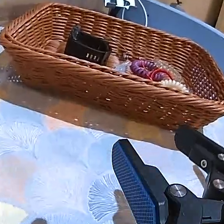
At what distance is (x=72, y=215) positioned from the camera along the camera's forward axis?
17.9cm

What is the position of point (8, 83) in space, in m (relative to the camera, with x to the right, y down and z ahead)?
(-0.128, -0.034, 0.275)

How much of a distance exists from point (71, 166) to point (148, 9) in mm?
452

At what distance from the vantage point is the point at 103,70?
0.771ft

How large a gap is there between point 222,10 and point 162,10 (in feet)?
4.264

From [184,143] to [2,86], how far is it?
21.8 cm

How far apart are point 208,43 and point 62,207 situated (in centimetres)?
44.7

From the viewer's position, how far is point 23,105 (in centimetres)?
25.5

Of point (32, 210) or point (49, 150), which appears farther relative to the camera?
point (49, 150)

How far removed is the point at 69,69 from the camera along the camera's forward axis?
226 millimetres

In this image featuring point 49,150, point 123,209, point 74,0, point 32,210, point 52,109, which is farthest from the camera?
point 74,0

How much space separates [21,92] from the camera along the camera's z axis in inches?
10.63

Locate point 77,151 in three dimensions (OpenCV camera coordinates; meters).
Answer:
(-0.032, 0.039, 0.231)

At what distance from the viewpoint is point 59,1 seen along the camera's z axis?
506 mm

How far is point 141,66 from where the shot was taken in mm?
362

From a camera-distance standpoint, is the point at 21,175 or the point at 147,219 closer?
the point at 147,219

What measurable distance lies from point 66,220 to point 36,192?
0.035 m

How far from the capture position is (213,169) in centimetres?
12.9

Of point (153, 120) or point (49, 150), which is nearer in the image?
point (49, 150)

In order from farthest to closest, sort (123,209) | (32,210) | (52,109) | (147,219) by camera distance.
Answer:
(52,109) > (123,209) > (32,210) > (147,219)

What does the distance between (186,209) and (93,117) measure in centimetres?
20.4

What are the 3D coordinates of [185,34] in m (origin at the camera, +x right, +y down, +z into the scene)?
(0.174, -0.163, 0.507)

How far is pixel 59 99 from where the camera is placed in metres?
0.280
